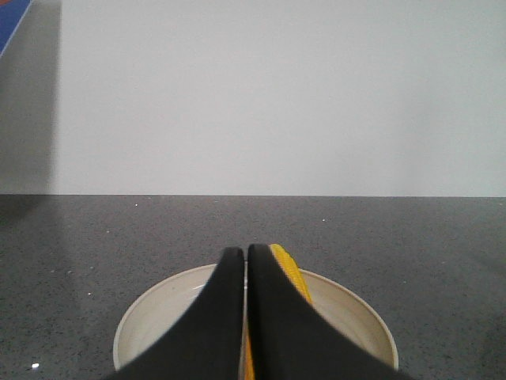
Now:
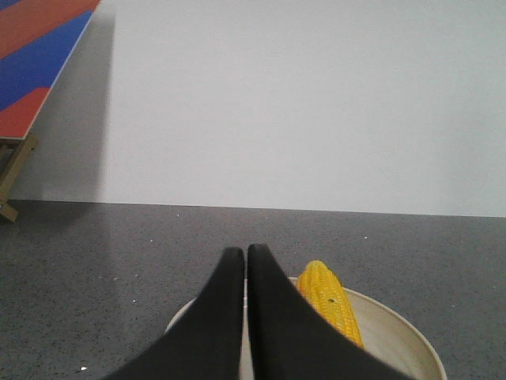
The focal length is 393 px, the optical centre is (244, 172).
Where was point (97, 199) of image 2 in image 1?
[49, 191]
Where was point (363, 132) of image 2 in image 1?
[320, 117]
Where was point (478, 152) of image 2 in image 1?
[428, 135]
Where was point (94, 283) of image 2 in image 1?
[46, 277]
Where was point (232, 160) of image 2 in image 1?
[191, 147]
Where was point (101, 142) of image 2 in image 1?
[51, 131]
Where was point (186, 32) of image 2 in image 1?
[138, 15]
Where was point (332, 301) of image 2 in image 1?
hidden
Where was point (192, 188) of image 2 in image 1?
[150, 177]
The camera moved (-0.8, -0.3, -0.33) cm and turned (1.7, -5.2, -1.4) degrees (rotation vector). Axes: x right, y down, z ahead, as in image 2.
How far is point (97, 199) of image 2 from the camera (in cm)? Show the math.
In image 1: (49, 191)
Lens distortion: small
With the camera's turn undone = (49, 191) rotated by (-1.7, 5.2, 1.4) degrees = (91, 198)
Shift in x = 91 - 97 = -6 px, too small to triangulate
Depth by eye ~ 67.7 cm
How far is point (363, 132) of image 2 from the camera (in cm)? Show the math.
In image 1: (320, 117)
Lens distortion: small
With the camera's turn undone = (320, 117) rotated by (-1.7, 5.2, 1.4) degrees = (359, 130)
Shift in x = 359 - 363 = -4 px, too small to triangulate
Depth by eye ~ 65.4 cm
